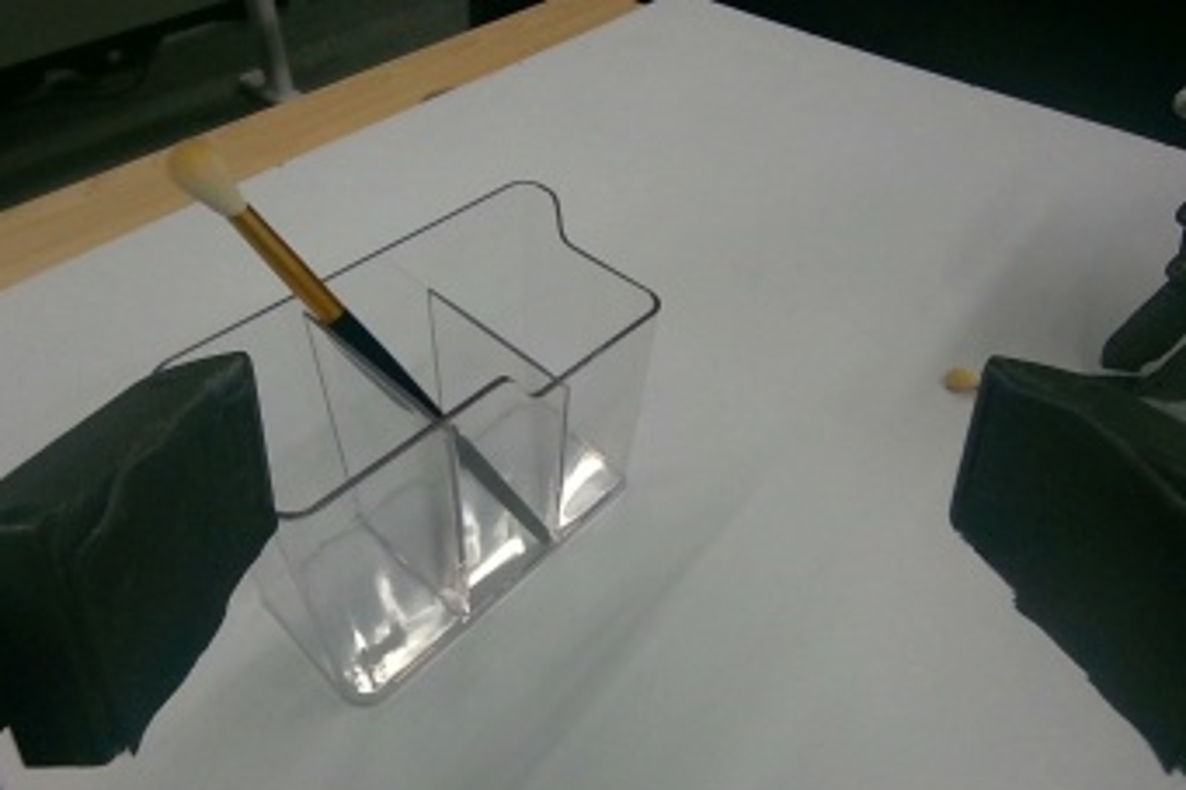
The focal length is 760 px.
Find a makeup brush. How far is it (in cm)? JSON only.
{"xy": [193, 165], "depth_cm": 16.6}
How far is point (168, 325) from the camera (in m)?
0.34
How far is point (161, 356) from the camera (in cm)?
32.4
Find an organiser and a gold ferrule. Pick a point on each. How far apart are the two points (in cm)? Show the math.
Organiser: pixel (384, 530), depth ≈ 17.6 cm
Gold ferrule: pixel (259, 234), depth ≈ 18.1 cm
Offset across the image ≈ 7.7 cm
Depth offset = 18.1 - 17.6 = 0.5 cm
Straight-line distance = √(offset across the image² + depth offset²) = √(7.7² + 0.5²) = 7.7 cm
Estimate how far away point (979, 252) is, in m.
0.40
